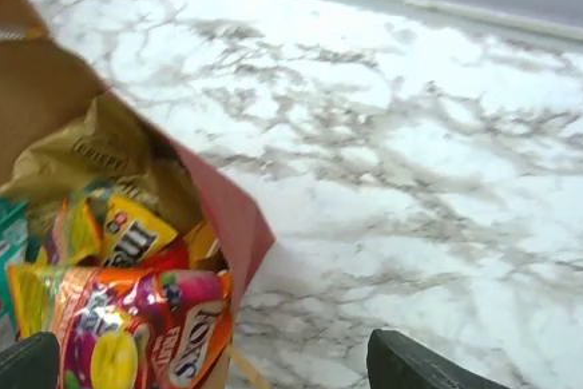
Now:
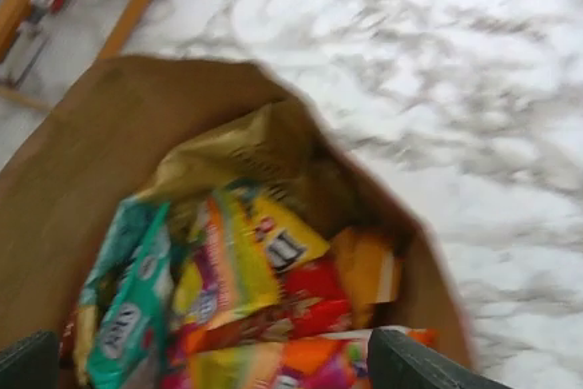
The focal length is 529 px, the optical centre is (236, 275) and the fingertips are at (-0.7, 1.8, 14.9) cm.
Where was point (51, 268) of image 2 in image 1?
out of view
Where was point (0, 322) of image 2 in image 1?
out of view
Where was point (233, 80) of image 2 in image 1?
[62, 74]
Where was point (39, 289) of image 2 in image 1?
out of view
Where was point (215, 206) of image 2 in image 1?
[68, 200]
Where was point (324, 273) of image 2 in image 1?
[176, 258]
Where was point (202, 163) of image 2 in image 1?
[55, 162]
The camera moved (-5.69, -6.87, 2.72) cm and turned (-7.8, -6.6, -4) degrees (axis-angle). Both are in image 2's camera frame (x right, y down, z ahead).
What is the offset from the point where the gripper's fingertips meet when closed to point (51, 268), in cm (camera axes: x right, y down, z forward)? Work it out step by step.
Match in image 1: out of view, so can't triangulate
Depth: about 33.7 cm
Right of the camera = (x - centre x) * depth / focal length = (51 - 236) * 33.7 / 529 = -11.8 cm
Down from the camera = (y - centre y) * depth / focal length = (268 - 275) * 33.7 / 529 = -0.4 cm
From the fingertips = (right, down, depth) - fingertips = (-11.8, -0.4, 33.7) - (-0.7, 1.8, 14.9) = (-11.1, -2.2, 18.8) cm
Between the fingers? no
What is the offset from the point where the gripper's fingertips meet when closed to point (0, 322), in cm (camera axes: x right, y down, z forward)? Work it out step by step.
Match in image 1: out of view, so can't triangulate
Depth: about 31.3 cm
Right of the camera = (x - centre x) * depth / focal length = (0 - 236) * 31.3 / 529 = -14.0 cm
Down from the camera = (y - centre y) * depth / focal length = (322 - 275) * 31.3 / 529 = 2.8 cm
From the fingertips = (right, down, depth) - fingertips = (-14.0, 2.8, 31.3) - (-0.7, 1.8, 14.9) = (-13.3, 1.0, 16.4) cm
Between the fingers? no
